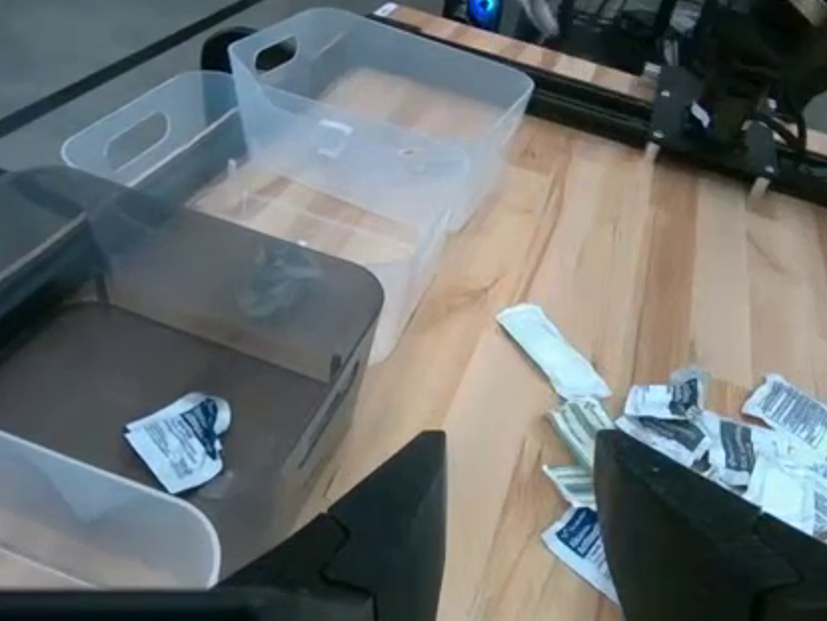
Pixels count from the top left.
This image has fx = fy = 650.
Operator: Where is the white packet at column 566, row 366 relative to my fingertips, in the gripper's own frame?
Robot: 5.1 centimetres right, 9.1 centimetres down, 27.9 centimetres forward
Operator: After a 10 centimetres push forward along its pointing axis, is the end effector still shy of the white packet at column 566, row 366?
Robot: Yes
